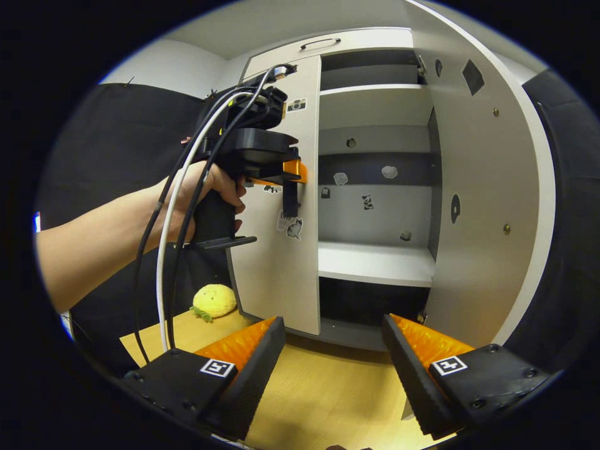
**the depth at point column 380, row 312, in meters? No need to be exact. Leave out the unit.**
0.51

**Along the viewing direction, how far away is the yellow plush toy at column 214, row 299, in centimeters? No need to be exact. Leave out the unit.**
68

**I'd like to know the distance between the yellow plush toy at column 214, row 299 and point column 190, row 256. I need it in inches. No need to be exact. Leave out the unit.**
14

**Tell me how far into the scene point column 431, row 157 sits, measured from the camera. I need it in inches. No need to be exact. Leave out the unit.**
18

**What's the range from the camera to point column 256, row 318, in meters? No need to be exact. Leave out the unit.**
0.50

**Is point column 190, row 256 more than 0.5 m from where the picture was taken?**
yep

